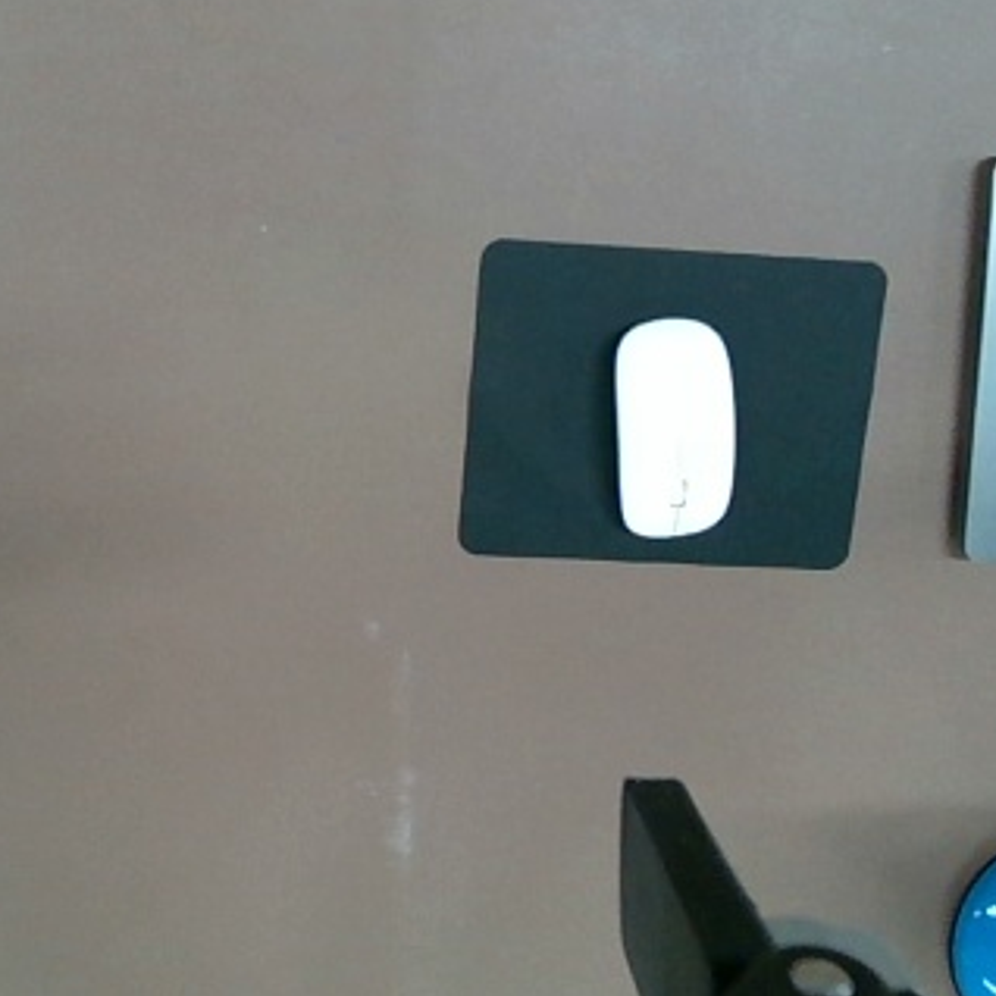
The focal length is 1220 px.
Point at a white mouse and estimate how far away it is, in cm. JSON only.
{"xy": [671, 364], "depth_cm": 59.4}
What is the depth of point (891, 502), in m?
0.632
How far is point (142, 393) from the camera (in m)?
0.601
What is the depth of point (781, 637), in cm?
64.2
